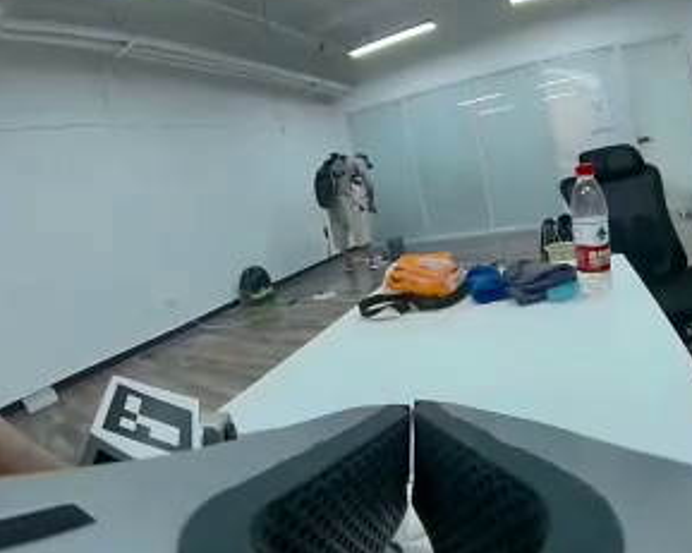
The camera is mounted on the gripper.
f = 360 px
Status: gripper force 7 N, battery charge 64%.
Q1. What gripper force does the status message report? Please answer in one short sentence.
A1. The reported gripper force is 7 N.

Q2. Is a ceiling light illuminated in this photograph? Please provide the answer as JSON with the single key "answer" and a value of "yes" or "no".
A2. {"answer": "yes"}

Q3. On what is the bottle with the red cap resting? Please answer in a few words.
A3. On the white table

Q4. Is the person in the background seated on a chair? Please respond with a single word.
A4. No

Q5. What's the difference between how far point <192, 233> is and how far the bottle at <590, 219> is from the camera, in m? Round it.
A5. 3.5

